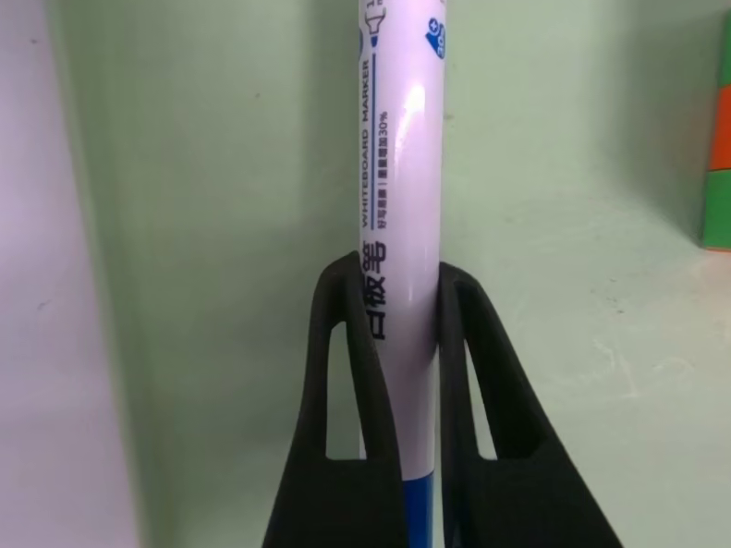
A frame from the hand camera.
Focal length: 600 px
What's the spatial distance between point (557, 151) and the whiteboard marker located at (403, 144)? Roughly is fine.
That's roughly 4 cm.
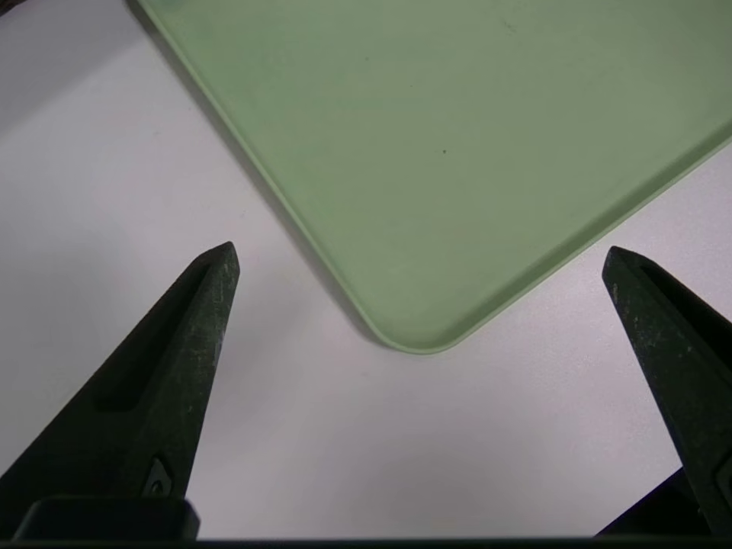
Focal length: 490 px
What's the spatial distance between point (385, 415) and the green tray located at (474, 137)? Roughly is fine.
That's roughly 16 cm.
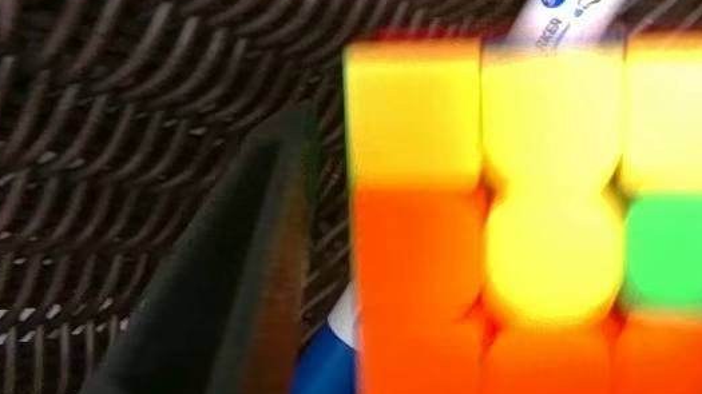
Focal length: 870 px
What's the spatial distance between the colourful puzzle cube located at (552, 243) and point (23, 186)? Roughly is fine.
That's roughly 9 cm.
